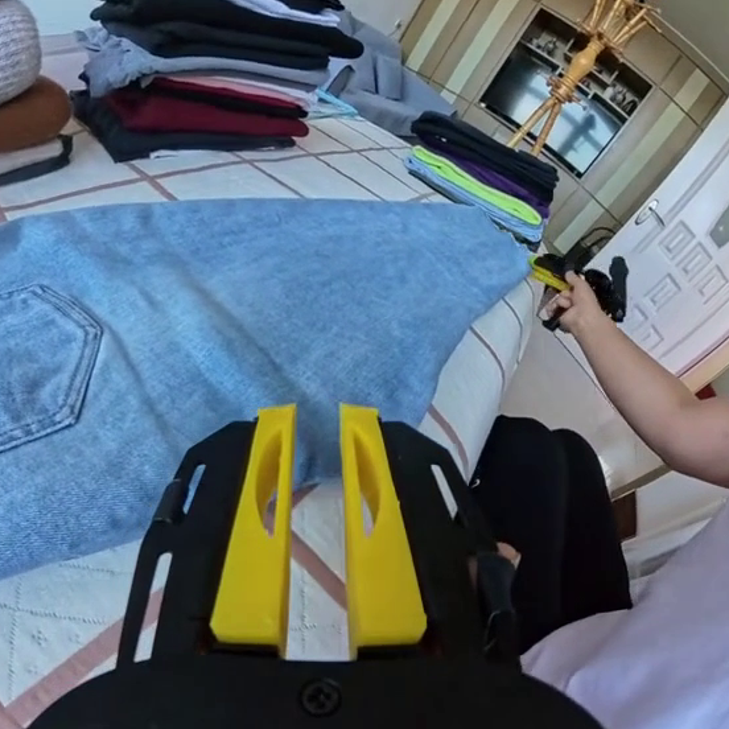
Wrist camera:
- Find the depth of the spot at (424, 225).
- approximately 748 mm
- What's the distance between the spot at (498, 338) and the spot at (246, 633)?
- approximately 675 mm
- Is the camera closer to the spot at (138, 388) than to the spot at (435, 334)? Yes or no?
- yes
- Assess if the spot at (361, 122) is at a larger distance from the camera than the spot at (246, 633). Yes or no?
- yes
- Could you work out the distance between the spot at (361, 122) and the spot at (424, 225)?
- approximately 932 mm
